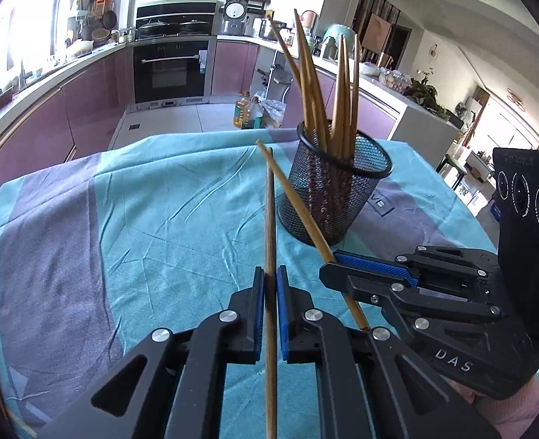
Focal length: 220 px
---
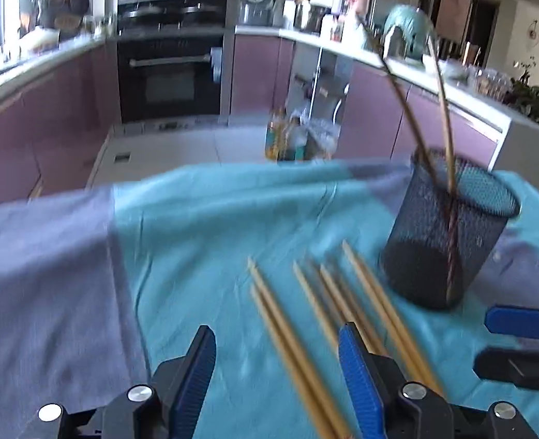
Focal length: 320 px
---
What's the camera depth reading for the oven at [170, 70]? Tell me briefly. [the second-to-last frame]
About 160.6 centimetres from the camera.
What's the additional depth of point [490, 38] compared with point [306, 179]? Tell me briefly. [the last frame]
Around 275.3 centimetres, I think.
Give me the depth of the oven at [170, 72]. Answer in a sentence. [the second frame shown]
It's about 207.6 centimetres away.
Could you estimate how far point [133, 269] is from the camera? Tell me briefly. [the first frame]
Close to 15.5 centimetres.
